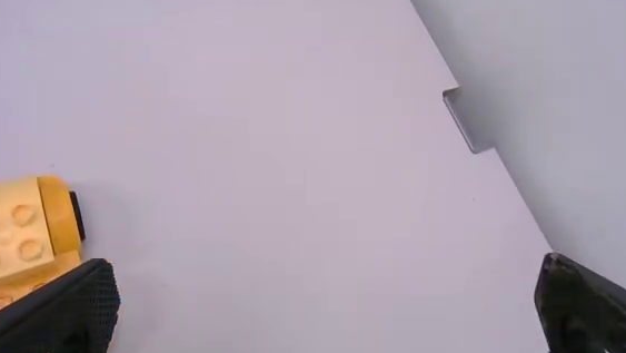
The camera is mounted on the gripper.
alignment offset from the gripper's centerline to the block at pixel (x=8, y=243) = Left by 13.6 centimeters, down by 5.5 centimeters.
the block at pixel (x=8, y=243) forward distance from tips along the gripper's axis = 7.3 centimeters.
